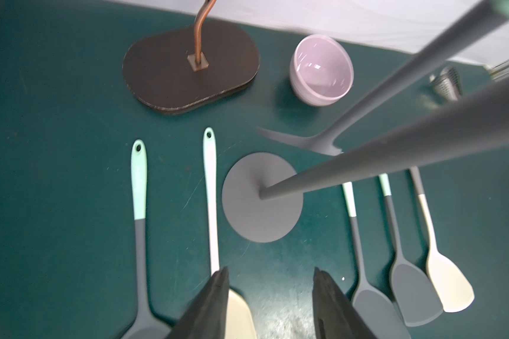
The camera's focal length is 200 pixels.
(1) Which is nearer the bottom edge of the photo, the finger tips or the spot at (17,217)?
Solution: the finger tips
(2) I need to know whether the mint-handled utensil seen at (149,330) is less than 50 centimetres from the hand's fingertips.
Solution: yep
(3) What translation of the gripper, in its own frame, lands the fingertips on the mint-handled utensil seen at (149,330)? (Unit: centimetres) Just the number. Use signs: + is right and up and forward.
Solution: [-15.7, -20.0, +7.9]
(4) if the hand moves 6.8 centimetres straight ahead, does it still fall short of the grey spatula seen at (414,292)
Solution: yep
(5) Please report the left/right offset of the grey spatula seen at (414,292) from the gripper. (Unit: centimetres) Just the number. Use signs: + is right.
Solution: +25.9
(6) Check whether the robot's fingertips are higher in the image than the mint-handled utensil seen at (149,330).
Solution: yep
